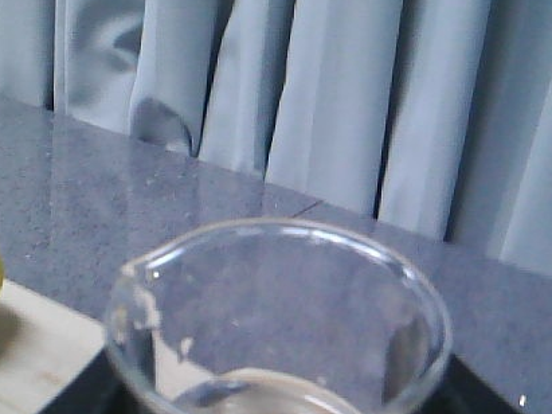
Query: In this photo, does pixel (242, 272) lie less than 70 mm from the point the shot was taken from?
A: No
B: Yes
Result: A
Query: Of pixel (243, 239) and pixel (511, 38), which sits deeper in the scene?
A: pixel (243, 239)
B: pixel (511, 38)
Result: B
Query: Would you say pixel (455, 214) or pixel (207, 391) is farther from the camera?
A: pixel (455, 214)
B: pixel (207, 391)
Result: A
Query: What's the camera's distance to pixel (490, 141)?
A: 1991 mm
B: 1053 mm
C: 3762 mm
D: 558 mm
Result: D
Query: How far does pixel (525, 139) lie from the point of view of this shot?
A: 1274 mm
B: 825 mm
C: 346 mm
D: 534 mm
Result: D
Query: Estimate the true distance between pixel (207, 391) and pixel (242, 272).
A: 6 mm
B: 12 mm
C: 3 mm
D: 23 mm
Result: D
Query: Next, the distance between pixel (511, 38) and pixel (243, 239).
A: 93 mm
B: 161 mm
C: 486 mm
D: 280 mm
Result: C
